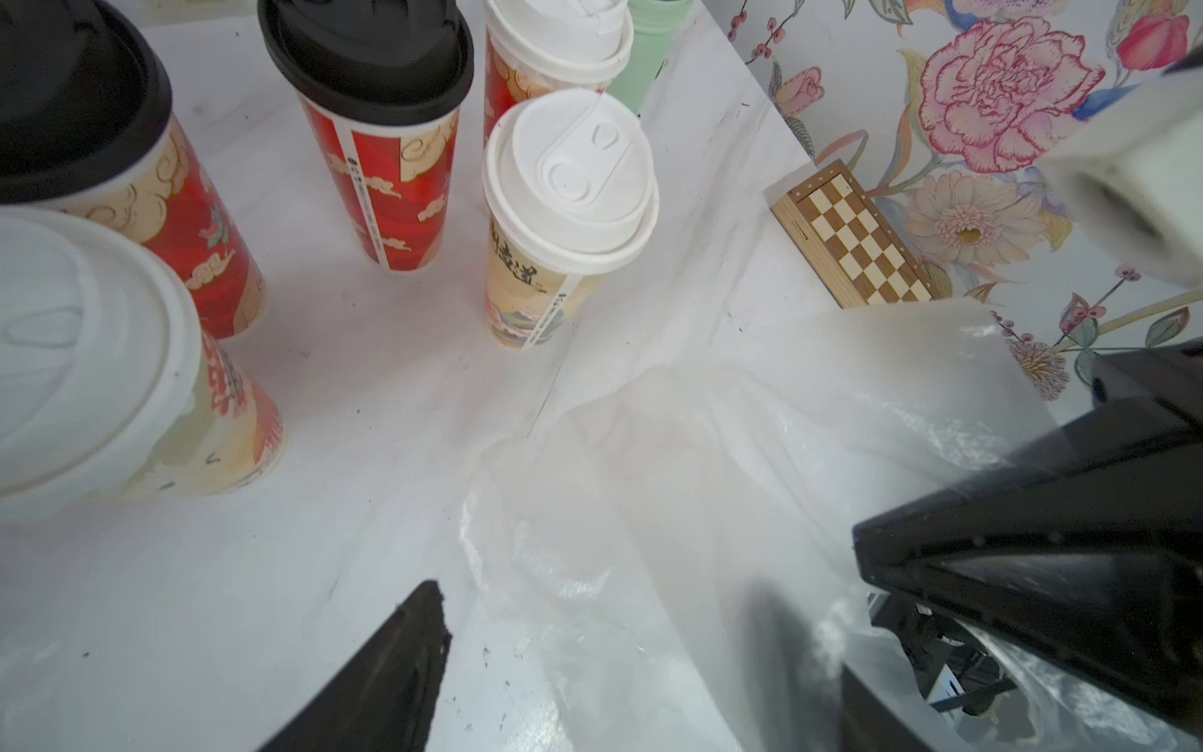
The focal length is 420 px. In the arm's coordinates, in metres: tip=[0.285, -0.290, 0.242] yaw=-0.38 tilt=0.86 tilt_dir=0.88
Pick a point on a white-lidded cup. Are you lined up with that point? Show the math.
White-lidded cup: at (570, 176)
Going straight down, the gripper lands at: (487, 552)
Gap right in the picture ≈ 0.006 m
Gap up in the picture ≈ 0.155 m
Picture right, in the arm's axes = (cos(yaw), sin(yaw)) = (cos(-0.38), sin(-0.38)) = (0.929, -0.371)
Picture up, in the arm's axes = (-sin(yaw), cos(yaw)) = (0.371, 0.929)
Move = gap right × picture right + gap up × picture up = 0.006 × (0.929, -0.371) + 0.155 × (0.371, 0.929) = (0.063, 0.142) m
Target = tip + move = (0.285, -0.290) + (0.063, 0.142) = (0.348, -0.148) m
Distance to move = √(0.063² + 0.142²) = 0.155 m
Lined up (within 0.02 m)? 0.155 ≥ 0.02, so no
